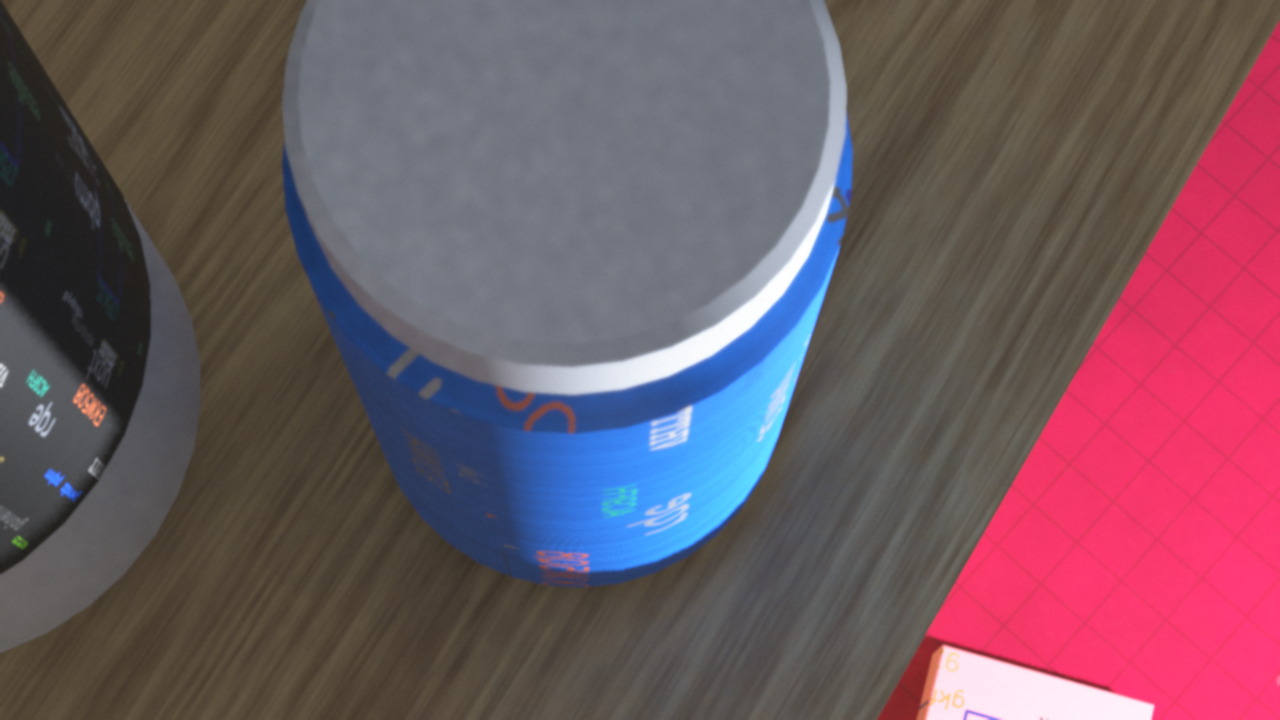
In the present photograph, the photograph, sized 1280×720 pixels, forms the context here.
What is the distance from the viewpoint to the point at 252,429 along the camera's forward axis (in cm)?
34.7

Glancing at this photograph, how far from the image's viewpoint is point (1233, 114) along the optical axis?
37.96 inches

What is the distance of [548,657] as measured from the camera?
13.28 inches

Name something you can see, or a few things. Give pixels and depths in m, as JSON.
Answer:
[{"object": "jar", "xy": [569, 255], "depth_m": 0.222}]

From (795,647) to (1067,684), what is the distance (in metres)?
0.551

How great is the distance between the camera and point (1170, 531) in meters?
0.910

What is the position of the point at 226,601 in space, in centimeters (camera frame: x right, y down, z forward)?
(-6.7, 3.9, 33.9)

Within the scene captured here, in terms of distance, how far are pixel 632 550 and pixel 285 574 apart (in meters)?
0.064

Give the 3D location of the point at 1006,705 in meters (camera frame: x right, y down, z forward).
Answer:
(0.150, 0.141, 0.859)

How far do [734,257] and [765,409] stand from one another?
2.12 inches

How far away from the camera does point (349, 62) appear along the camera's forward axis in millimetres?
228

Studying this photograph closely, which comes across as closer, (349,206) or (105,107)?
(349,206)

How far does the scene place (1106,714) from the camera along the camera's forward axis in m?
0.859

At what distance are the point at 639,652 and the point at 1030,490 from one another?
0.601 metres

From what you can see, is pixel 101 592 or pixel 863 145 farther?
pixel 863 145

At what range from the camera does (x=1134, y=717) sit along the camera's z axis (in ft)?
2.816

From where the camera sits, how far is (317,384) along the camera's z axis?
0.349 m

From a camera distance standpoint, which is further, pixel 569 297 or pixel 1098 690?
pixel 1098 690
